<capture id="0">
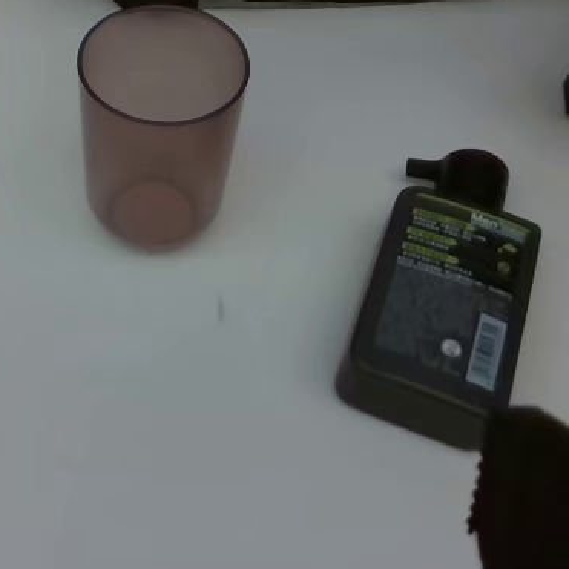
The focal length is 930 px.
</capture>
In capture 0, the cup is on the left.
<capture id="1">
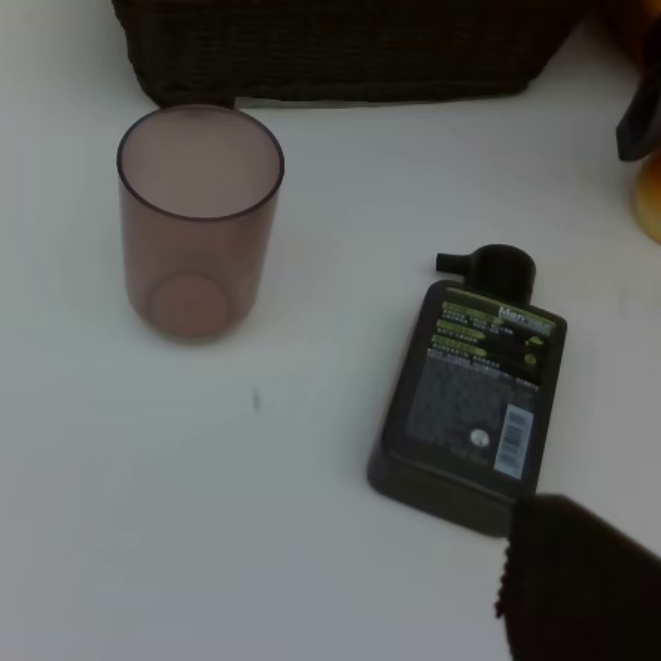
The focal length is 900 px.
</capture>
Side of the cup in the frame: left.
